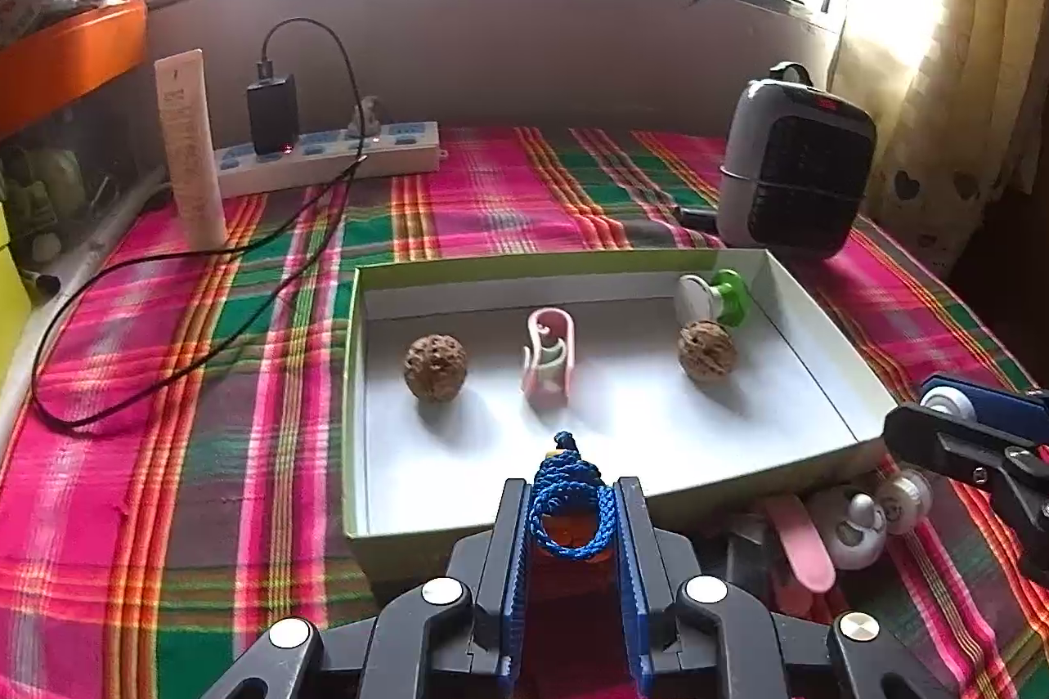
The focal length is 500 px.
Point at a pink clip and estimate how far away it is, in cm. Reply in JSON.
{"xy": [549, 354], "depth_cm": 23.3}
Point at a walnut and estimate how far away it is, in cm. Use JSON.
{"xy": [436, 358], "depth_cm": 20.7}
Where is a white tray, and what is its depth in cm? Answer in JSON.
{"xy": [799, 414], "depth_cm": 24.2}
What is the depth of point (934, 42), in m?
0.485
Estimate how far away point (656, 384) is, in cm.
24.4
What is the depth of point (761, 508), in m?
0.178
